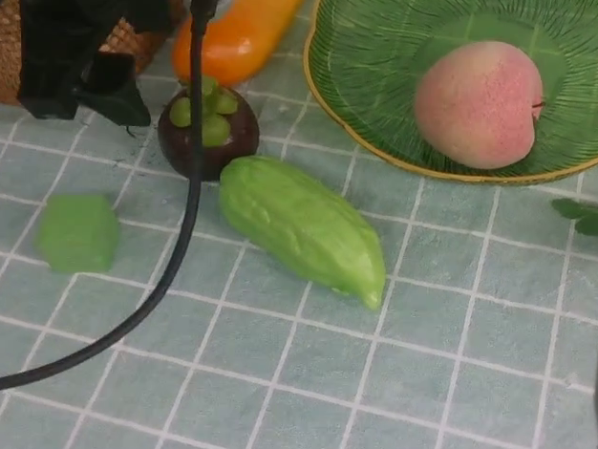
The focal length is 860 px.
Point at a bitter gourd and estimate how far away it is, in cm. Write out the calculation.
Pixel: (297, 220)
Opposite edges: (224, 169), (385, 281)
Size in the image = sqrt((385 - 224)^2 + (281 - 169)^2) = 196 px
True size ≈ 12.1 cm
Distance from the camera = focal length * true size / size in the image = 860 * 12.1 / 196 = 53.1 cm
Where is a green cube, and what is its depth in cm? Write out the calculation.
Pixel: (80, 227)
Opposite edges: (37, 233), (119, 233)
Size in the image = 119 - 37 = 82 px
True size ≈ 4.8 cm
Distance from the camera = focal length * true size / size in the image = 860 * 4.8 / 82 = 50.3 cm
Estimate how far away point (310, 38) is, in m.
0.593
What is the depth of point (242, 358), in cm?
49.2
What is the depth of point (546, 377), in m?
0.467
